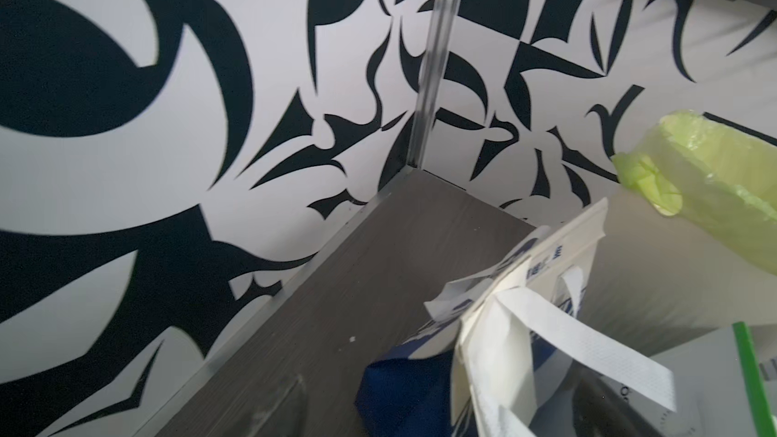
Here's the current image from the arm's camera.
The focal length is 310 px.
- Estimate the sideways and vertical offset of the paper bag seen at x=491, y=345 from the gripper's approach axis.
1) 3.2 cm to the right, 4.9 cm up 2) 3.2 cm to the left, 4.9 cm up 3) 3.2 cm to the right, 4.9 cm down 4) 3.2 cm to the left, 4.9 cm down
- 3) 3.2 cm to the right, 4.9 cm down
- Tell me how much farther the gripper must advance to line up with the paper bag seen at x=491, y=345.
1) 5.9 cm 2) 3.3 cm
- 1) 5.9 cm
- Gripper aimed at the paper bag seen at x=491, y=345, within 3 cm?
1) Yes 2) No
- 2) No
